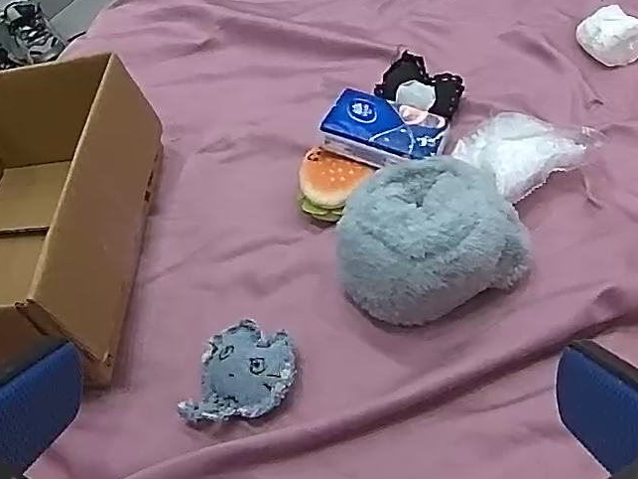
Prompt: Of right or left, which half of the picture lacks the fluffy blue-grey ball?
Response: Left

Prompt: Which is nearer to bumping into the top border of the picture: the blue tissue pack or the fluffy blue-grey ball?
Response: The blue tissue pack

